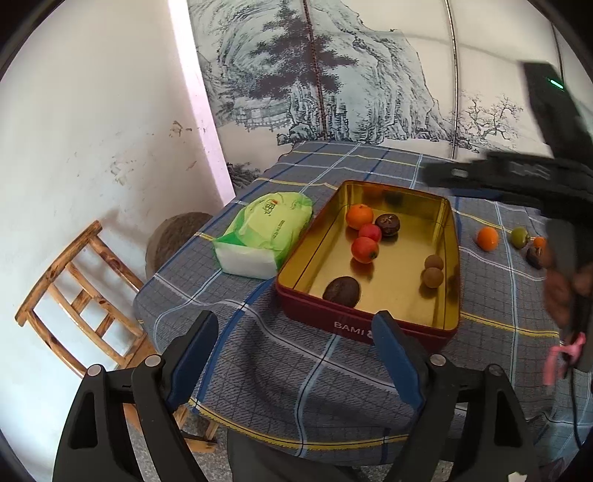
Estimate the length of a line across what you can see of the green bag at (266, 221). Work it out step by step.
True span ≈ 13.6 cm
Endpoints: (234, 274), (285, 192)
Span in the image = √((285 - 234)² + (274 - 192)²) = 97 px
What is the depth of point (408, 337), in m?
0.082
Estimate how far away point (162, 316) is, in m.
0.237
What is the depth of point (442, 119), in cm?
57.6
